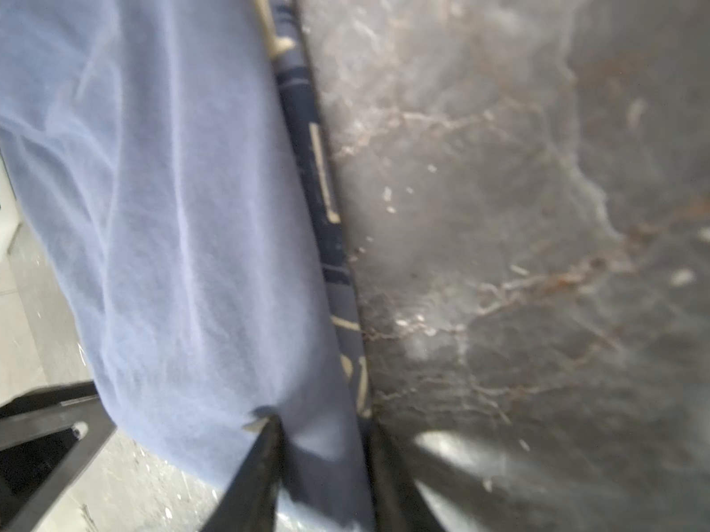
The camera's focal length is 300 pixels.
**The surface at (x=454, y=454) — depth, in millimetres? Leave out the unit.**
83

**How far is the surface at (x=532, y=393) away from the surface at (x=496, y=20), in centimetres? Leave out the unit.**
7.2

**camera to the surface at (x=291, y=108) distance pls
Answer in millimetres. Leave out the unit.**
79

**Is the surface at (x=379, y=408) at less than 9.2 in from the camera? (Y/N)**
Y.

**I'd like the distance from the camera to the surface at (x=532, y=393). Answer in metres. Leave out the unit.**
0.070

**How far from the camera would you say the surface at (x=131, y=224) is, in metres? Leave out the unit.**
0.092

